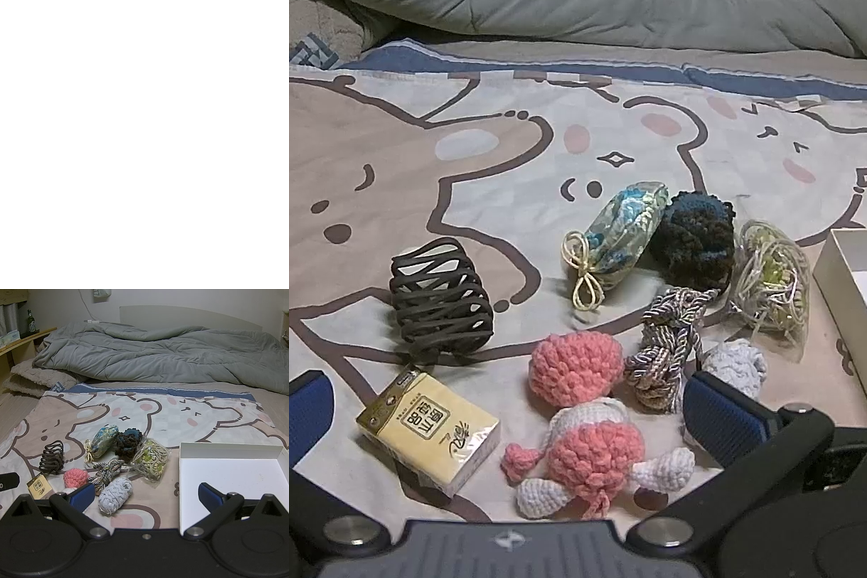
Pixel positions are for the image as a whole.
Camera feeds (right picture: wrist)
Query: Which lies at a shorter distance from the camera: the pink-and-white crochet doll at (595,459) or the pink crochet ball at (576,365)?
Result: pink-and-white crochet doll
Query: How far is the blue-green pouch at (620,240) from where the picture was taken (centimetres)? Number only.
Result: 37.1
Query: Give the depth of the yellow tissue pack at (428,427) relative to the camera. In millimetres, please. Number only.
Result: 305
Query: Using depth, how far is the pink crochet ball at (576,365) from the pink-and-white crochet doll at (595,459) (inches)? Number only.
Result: 2.5
